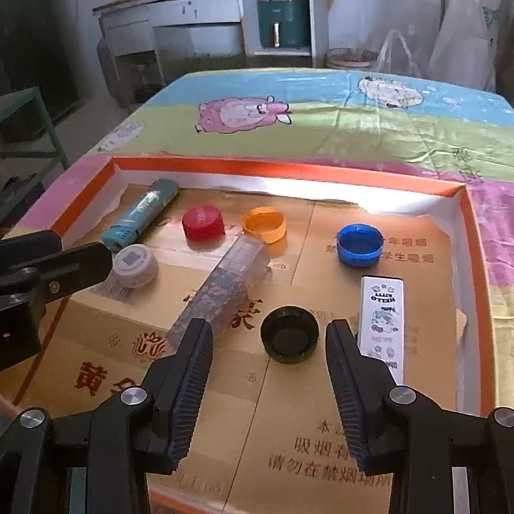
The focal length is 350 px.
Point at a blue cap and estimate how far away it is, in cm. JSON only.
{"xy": [358, 244], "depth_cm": 22.4}
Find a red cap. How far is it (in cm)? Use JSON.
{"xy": [203, 223], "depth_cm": 24.8}
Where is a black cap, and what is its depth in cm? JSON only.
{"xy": [289, 331], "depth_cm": 18.0}
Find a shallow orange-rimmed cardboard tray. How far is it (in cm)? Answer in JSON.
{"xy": [270, 468], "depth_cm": 14.2}
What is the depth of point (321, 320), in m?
0.19
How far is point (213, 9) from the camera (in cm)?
137.2
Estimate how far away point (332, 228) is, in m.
0.25
